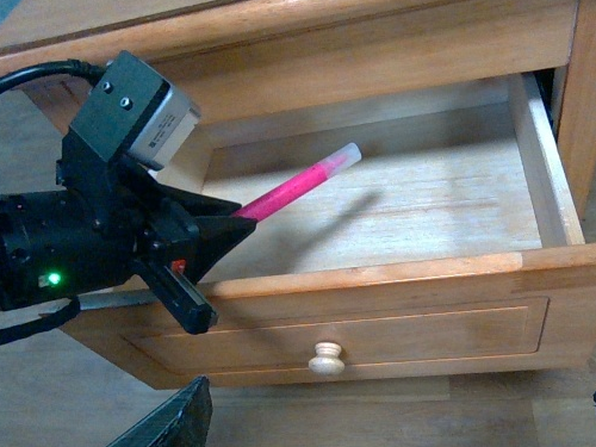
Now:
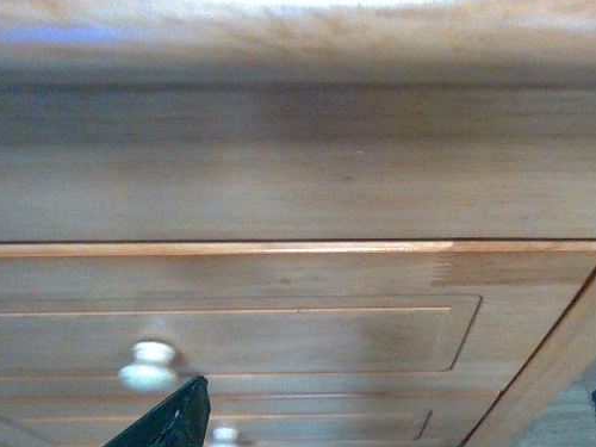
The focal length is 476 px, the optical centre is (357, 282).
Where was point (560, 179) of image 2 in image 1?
[524, 34]
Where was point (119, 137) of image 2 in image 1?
[345, 45]
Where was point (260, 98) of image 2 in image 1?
[397, 18]
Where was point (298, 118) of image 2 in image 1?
[411, 25]
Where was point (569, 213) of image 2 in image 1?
[535, 53]
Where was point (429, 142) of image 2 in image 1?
[462, 26]
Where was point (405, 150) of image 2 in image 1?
[454, 32]
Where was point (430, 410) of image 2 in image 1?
hidden
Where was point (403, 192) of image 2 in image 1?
[456, 54]
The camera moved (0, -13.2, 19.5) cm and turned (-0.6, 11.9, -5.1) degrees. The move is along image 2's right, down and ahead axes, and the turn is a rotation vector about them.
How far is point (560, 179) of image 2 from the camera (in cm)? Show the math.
Same point in image 1: (524, 34)
Lens distortion: small
With the camera's turn undone = (524, 34) rotated by (0.6, -11.9, 5.1) degrees = (440, 52)
Parallax in y = 52 − 179 = -127 px
Pixels from centre = 52 − 282 = -230 px
Depth = (focal length × move down − pixels from centre × move ahead) ÷ parallax = (476 × (-13.2) − (-230) × 19.5) ÷ (-127) = (-6283.2 − (-4485)) ÷ (-127) = -1798.2 ÷ (-127) = 14.2 cm
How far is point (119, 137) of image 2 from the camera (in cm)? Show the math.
Same point in image 1: (345, 45)
Lens distortion: small
With the camera's turn undone = (345, 45) rotated by (0.6, -11.9, 5.1) degrees = (266, 29)
Parallax in x = 266 − 119 = 147 px
Pixels from centre = 266 − 357 = -91 px
Depth = (focal length × move right − pixels from centre × move ahead) ÷ parallax = (476 × 0 − (-91) × 19.5) ÷ 147 = (0 − (-1774.5)) ÷ 147 = 1774.5 ÷ 147 = 12.1 cm
